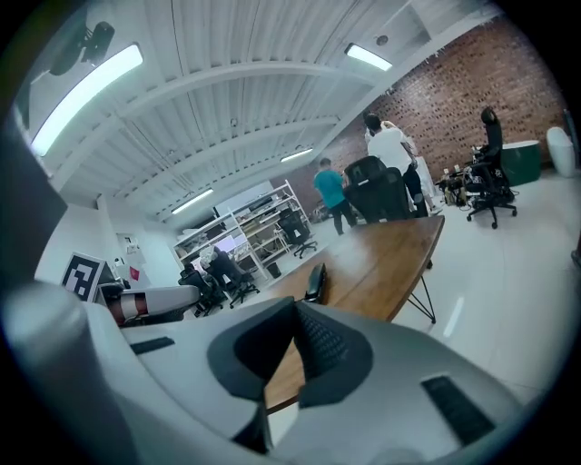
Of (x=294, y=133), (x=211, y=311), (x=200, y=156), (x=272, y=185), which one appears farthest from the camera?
(x=272, y=185)

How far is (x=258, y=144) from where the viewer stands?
109.48 inches

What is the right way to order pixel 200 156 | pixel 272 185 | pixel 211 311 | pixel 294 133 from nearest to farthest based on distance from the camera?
pixel 200 156
pixel 211 311
pixel 294 133
pixel 272 185

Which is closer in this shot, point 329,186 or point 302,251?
point 329,186

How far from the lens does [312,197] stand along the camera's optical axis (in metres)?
4.791

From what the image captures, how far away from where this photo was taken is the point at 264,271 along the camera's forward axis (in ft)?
9.641

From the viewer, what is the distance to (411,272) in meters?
0.292

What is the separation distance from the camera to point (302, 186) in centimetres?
469.8

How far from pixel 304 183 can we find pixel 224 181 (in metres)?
2.625

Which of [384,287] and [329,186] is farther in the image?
[329,186]

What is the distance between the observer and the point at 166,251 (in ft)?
8.522

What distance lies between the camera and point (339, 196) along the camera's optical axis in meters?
2.237

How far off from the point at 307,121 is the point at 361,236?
316.9cm

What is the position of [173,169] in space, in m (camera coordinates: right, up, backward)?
(-2.029, 1.044, -1.795)

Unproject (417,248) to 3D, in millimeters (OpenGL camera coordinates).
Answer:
(403, -59, -350)

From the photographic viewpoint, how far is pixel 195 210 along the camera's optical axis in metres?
3.369

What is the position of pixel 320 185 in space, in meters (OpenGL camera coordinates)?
(0.484, 0.781, -2.306)

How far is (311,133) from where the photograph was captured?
331.7 centimetres

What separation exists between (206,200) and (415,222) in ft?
13.973

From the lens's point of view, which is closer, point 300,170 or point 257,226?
point 257,226

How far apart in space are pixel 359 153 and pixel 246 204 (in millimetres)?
3177

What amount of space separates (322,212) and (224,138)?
12.539 feet

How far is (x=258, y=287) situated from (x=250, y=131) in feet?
9.709
